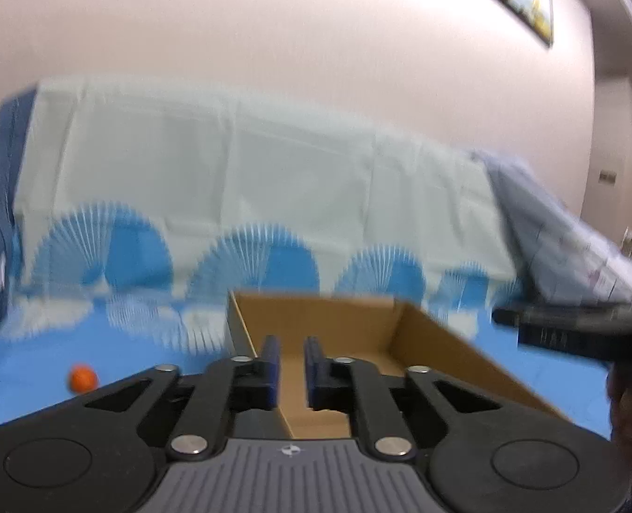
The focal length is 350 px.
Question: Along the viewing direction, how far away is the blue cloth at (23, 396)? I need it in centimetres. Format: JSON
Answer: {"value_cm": 28.0}

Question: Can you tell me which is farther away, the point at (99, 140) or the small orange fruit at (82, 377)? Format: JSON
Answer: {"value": "point at (99, 140)"}

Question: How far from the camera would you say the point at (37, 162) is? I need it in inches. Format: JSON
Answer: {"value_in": 17.9}

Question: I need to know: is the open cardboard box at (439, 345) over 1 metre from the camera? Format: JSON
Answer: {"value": false}

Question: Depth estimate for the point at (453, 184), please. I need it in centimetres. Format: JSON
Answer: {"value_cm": 88.8}

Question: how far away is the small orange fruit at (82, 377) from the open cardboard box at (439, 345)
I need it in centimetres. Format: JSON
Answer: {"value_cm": 47.3}

